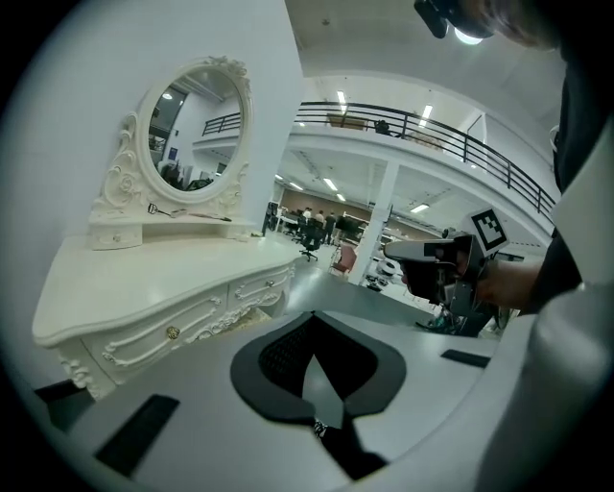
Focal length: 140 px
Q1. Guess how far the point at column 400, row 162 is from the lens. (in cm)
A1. 217.9 centimetres

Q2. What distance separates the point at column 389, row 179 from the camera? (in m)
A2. 2.318 metres

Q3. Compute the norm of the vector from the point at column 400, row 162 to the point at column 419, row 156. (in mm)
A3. 398 millimetres

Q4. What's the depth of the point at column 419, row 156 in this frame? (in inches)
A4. 79.1 inches

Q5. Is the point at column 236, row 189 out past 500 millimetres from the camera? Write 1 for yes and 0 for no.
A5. 1

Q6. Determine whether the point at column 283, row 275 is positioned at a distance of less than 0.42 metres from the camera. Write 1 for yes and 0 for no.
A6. 0

